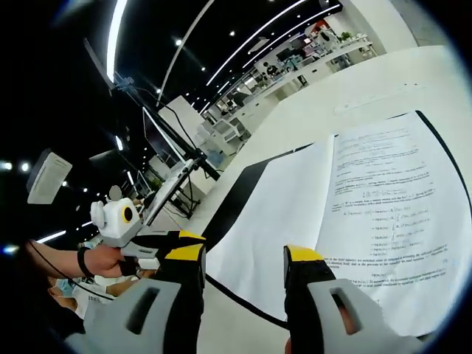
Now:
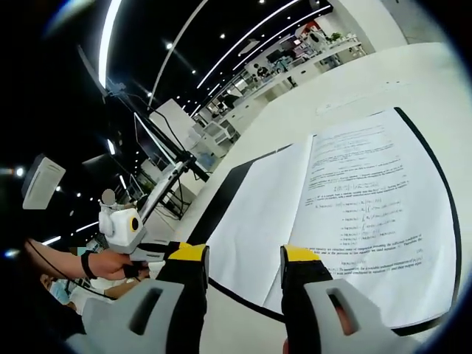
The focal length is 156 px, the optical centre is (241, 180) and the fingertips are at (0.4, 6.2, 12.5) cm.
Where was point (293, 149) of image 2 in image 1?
[313, 149]
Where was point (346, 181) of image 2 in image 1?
[375, 186]
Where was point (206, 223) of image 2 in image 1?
[217, 225]
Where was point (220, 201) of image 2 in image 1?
[233, 202]
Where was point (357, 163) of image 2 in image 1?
[384, 167]
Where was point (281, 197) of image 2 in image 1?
[304, 201]
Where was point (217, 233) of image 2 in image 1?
[231, 238]
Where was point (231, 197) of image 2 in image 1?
[246, 198]
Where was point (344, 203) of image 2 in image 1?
[374, 210]
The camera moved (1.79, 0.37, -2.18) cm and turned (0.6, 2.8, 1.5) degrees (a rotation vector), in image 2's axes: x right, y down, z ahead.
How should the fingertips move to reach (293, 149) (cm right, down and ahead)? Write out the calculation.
Match in image 1: (313, 149)
Lens distortion: too large to triangulate
Depth ≈ 30.9 cm
Right of the camera ≈ 10.7 cm
Down from the camera ≈ -6.5 cm
From the fingertips = (right, down, depth) − fingertips = (10.7, -6.5, 30.9) − (0.4, 6.2, 12.5) = (10.3, -12.7, 18.4) cm
If I closed now, would that point be between the fingertips? no
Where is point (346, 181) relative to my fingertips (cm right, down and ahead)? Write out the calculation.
Match in image 1: (375, 186)
Lens distortion: too large to triangulate
Depth ≈ 15.8 cm
Right of the camera ≈ 12.7 cm
Down from the camera ≈ 0.1 cm
From the fingertips = (right, down, depth) − fingertips = (12.7, 0.1, 15.8) − (0.4, 6.2, 12.5) = (12.3, -6.1, 3.3) cm
If I closed now, would that point be between the fingertips? no
